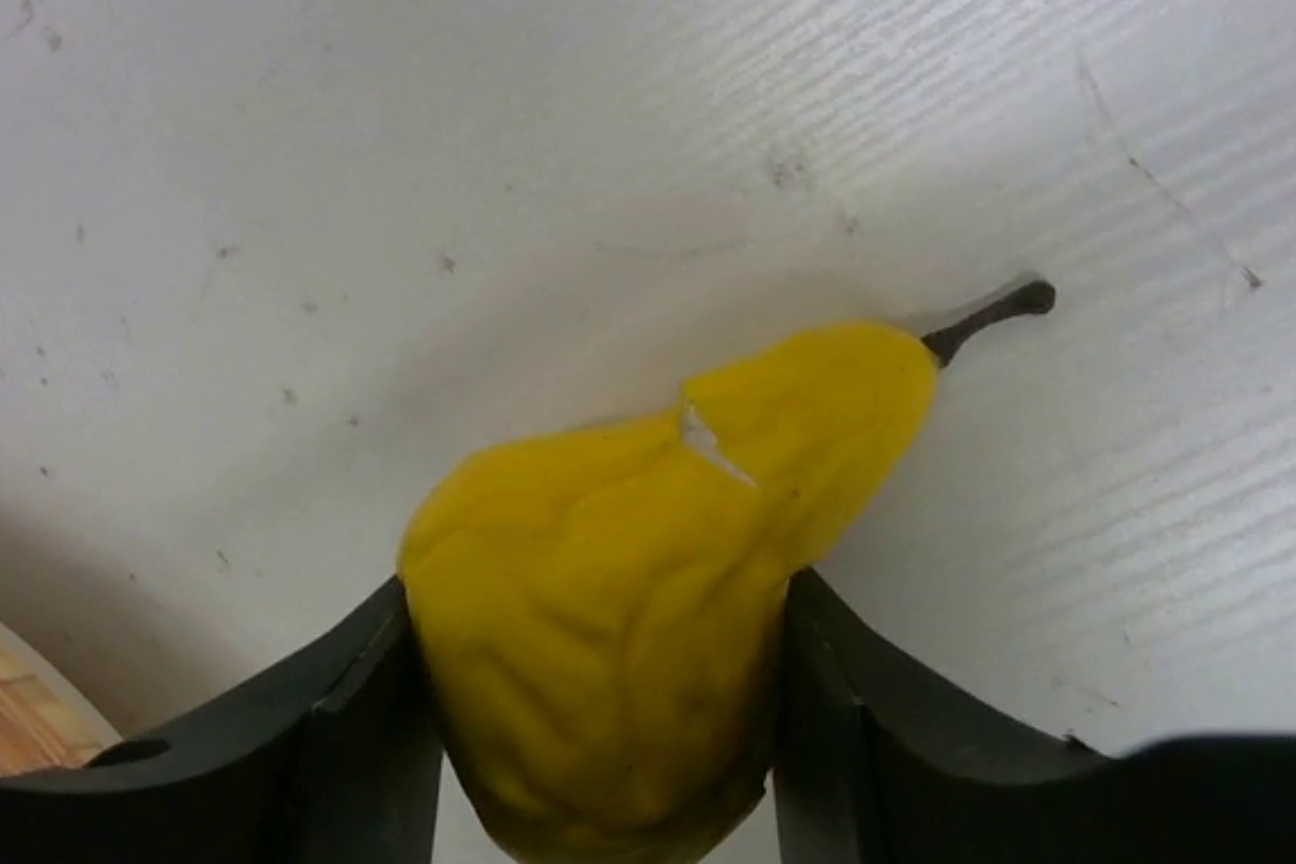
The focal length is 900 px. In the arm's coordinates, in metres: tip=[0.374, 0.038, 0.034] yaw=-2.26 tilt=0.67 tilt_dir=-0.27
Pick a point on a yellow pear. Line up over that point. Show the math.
Yellow pear: pixel (596, 574)
Where the gripper would land: (612, 574)
Error right in the picture ≈ 0.009 m
Error up in the picture ≈ 0.013 m
Picture right, in the arm's axes = (cos(yaw), sin(yaw)) = (cos(-2.26), sin(-2.26)) = (-0.636, -0.772)
Picture up, in the arm's axes = (-sin(yaw), cos(yaw)) = (0.772, -0.636)
Move = error right * picture right + error up * picture up = 0.009 * (-0.636, -0.772) + 0.013 * (0.772, -0.636) = (0.004, -0.015) m
Target = tip + move = (0.374, 0.038) + (0.004, -0.015) = (0.378, 0.023) m
Length of the move = sqrt(0.004^2 + (-0.015)^2) = 0.016 m
Already lined up (within 0.02 m)? 0.016 < 0.02, so yes
